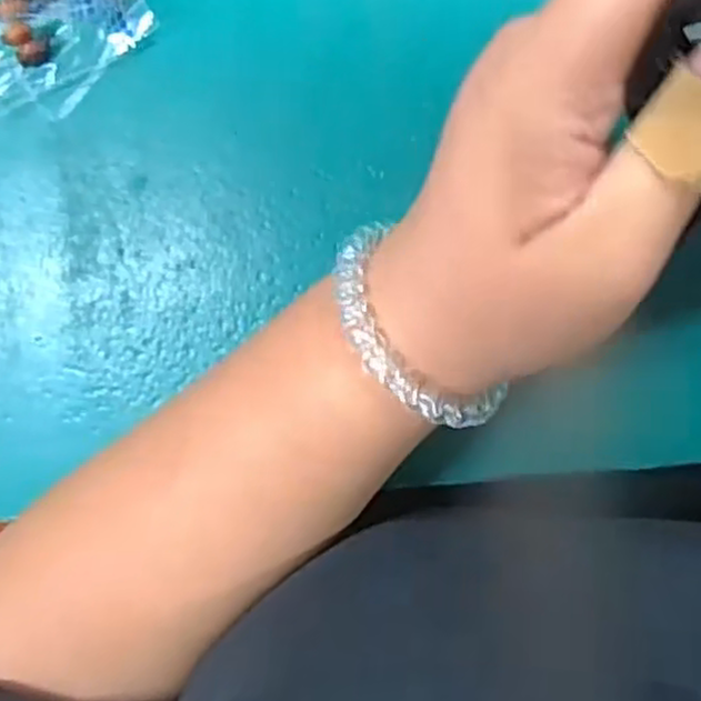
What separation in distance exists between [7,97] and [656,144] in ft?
0.795

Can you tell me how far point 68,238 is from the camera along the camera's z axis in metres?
0.305

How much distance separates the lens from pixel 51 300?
0.310 m

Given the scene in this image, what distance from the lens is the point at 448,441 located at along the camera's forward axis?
29.1 centimetres

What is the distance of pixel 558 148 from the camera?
15.6cm

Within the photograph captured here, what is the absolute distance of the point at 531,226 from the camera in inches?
6.51

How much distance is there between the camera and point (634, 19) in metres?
0.142

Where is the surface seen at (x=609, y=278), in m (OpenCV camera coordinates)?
(0.054, -0.015, 0.163)

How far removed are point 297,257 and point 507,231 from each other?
13.4 centimetres

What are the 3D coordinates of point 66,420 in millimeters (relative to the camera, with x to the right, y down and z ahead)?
(-106, 24, 315)

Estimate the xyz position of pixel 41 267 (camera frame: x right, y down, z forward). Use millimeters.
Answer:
(-115, -33, 309)

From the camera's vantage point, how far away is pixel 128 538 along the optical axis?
0.818 feet

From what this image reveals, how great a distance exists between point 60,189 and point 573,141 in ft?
0.692

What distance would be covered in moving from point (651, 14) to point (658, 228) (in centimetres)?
4.3

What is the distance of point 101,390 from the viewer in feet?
1.023

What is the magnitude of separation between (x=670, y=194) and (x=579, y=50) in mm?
35

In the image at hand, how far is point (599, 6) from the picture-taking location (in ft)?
0.465

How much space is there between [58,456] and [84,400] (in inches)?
0.96
